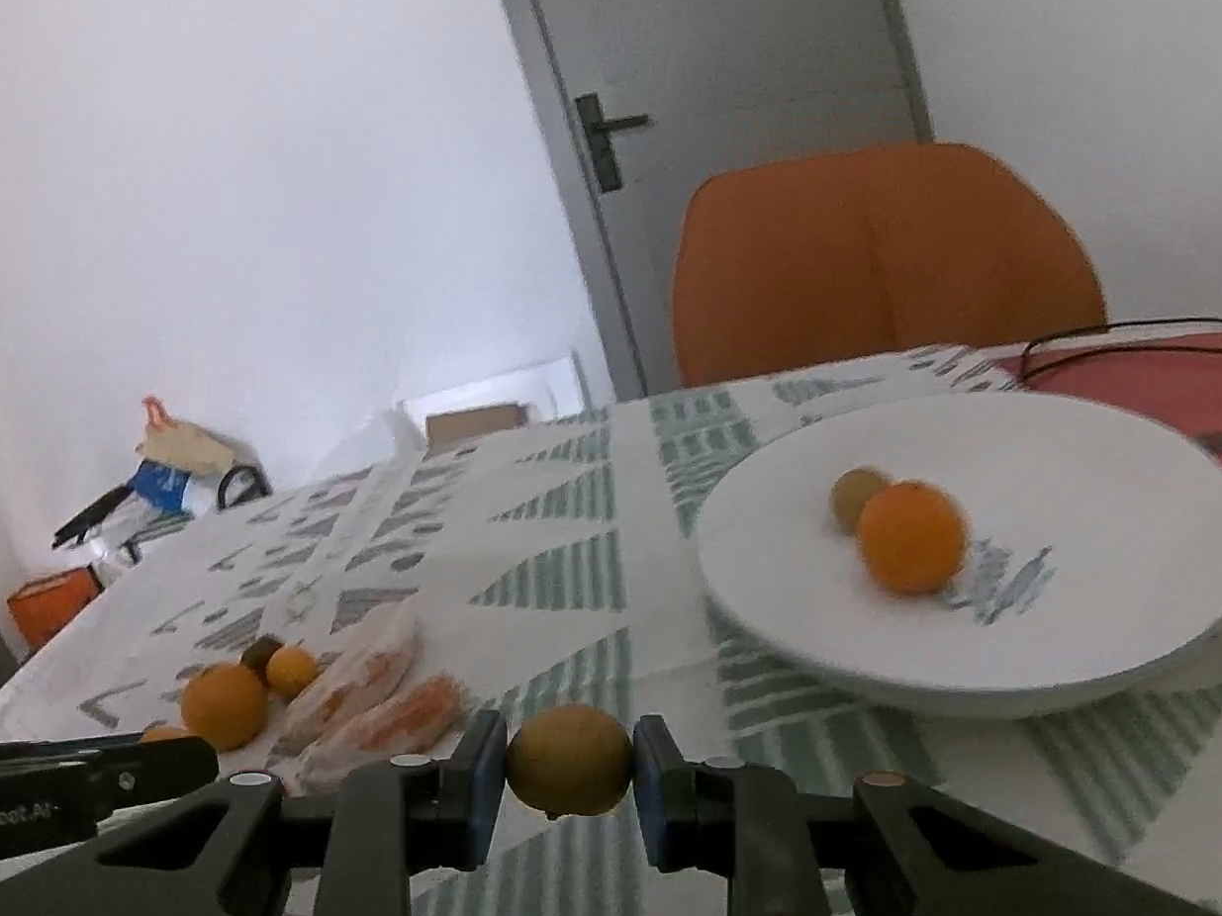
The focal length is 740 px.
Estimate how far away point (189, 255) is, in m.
1.681
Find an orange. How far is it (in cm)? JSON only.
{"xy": [912, 526], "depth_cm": 23.6}
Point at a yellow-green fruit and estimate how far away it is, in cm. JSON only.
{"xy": [566, 763], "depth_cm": 11.9}
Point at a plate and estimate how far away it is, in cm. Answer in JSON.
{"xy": [1110, 553], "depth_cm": 22.0}
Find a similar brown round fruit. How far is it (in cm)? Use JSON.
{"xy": [226, 700], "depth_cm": 27.6}
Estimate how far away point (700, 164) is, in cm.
148.7
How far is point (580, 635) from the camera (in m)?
0.289
